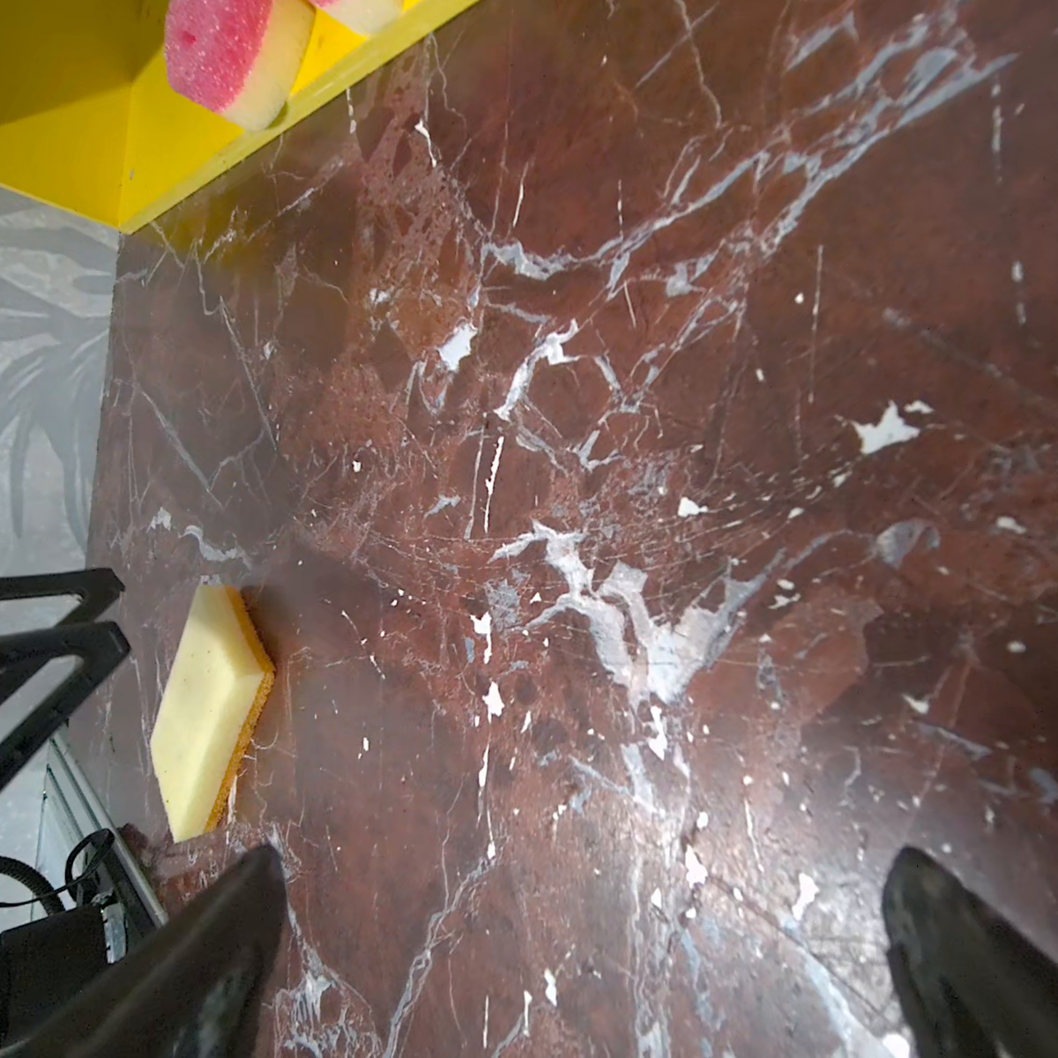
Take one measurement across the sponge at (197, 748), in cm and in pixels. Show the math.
Actual size ≈ 13.3 cm
Opposite edges: (171, 832), (244, 605)
Size in pixels = √((244 - 171)² + (832 - 605)²) = 238 px
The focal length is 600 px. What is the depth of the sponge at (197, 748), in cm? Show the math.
Depth = focal length × actual size / size in pixels = 600 × 13.3 / 238 = 33.5 cm
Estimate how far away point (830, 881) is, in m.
0.13
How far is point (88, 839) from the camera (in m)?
0.47
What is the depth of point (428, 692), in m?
0.23
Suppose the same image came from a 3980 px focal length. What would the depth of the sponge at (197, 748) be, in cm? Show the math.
Depth = focal length × actual size / size in pixels = 3980 × 13.3 / 238 = 222.4 cm
